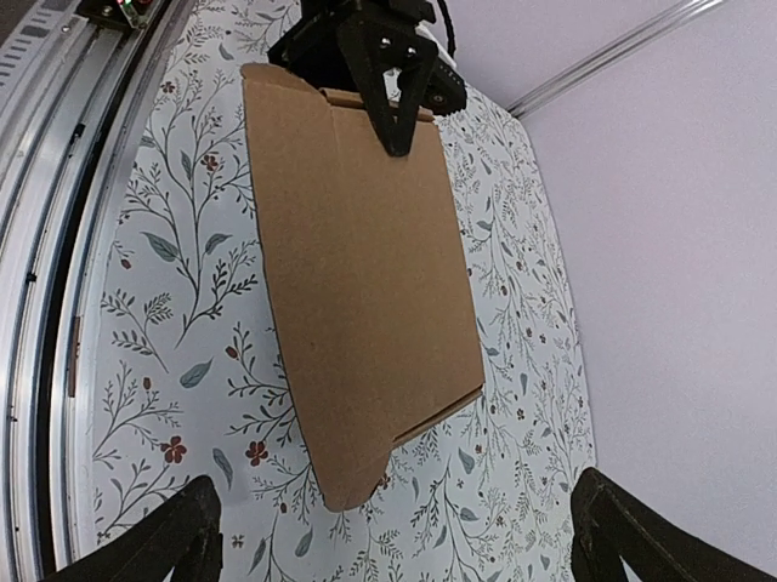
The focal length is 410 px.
Q1. In which lateral direction, left or right, does the cardboard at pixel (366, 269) sit relative to the gripper?
A1. left

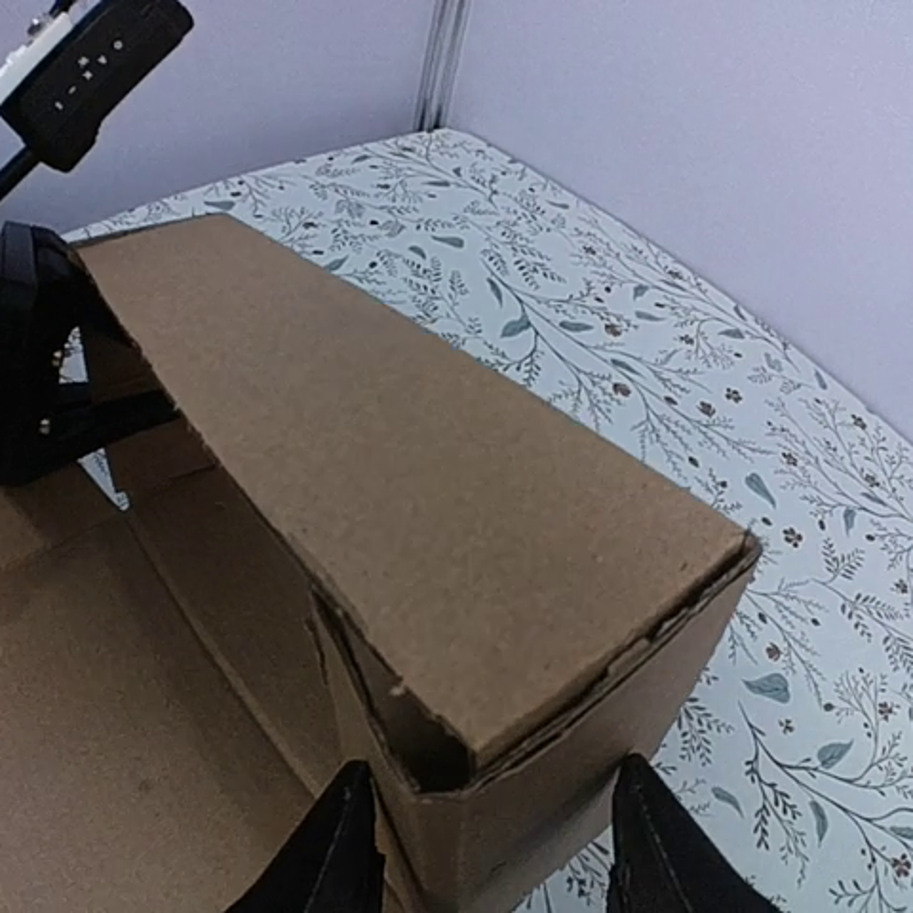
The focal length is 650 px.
Q2. In which lateral direction, left or right, does the box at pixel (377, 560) sit relative to the gripper?
A2. left

